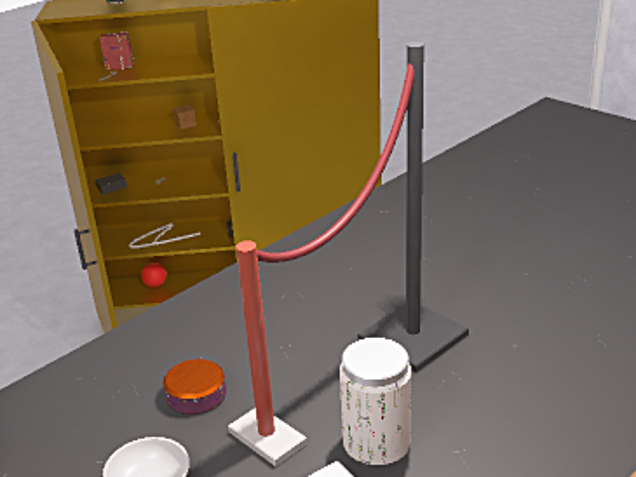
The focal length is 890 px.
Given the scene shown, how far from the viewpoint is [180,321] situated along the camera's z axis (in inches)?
54.70

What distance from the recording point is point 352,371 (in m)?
1.040

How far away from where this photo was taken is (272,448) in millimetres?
1114

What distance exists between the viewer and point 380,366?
3.431 feet

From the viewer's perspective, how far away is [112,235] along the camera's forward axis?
261.8 centimetres

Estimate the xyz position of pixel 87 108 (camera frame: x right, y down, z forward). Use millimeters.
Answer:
(-640, -360, 2461)

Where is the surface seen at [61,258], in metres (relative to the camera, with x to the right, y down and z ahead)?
(-0.838, 0.066, 2.875)

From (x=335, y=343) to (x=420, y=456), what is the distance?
0.261m

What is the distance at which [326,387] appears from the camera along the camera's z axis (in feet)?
4.051

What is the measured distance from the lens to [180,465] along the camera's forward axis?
1098 millimetres

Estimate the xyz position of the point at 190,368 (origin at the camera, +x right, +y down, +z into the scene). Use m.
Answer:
(-0.178, 0.182, 1.230)

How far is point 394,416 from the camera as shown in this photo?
1060 millimetres

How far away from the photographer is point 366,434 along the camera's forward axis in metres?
1.071
